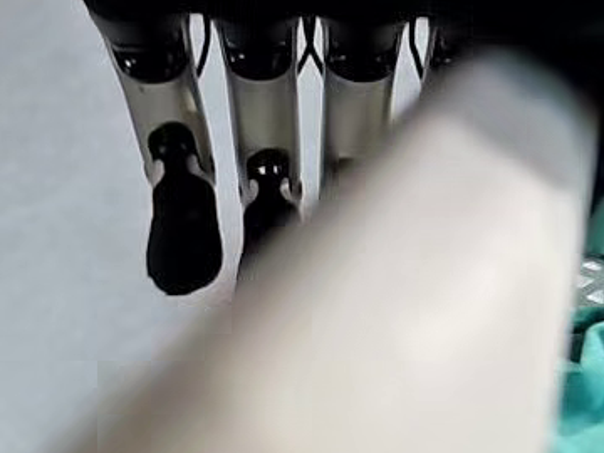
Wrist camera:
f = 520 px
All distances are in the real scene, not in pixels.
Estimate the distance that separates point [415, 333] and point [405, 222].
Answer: 0.019 meters.
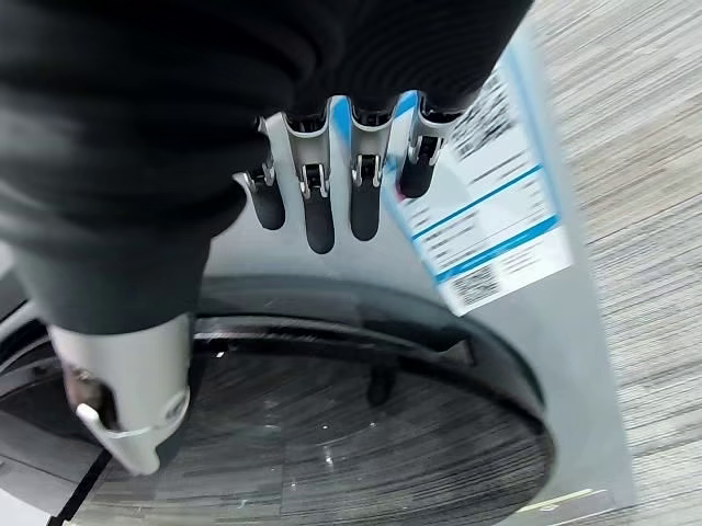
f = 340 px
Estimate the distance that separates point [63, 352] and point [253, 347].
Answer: 0.085 meters.
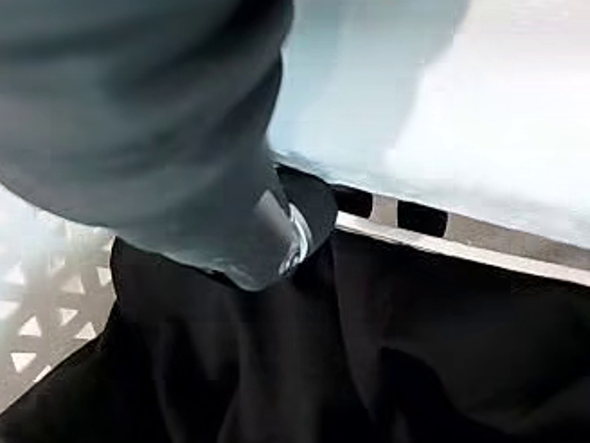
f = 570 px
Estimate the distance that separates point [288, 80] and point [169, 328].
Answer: 0.113 meters.
